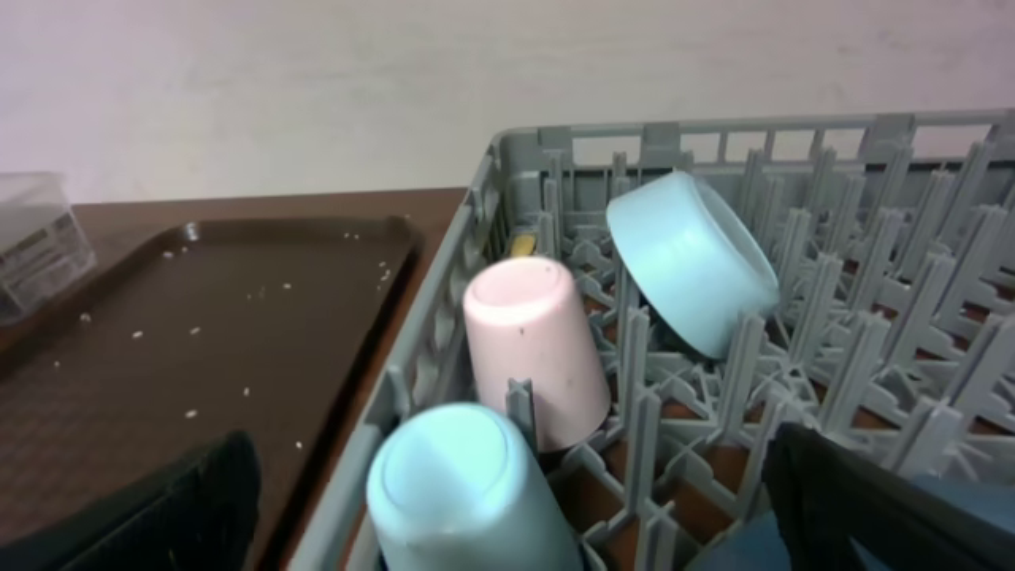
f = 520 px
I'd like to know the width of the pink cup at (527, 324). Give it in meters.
roughly 0.062 m
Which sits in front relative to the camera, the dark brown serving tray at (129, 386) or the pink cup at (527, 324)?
the pink cup
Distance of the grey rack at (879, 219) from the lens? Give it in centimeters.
roughly 31.7 cm
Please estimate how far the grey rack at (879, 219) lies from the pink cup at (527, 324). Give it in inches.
roughly 9.6 in
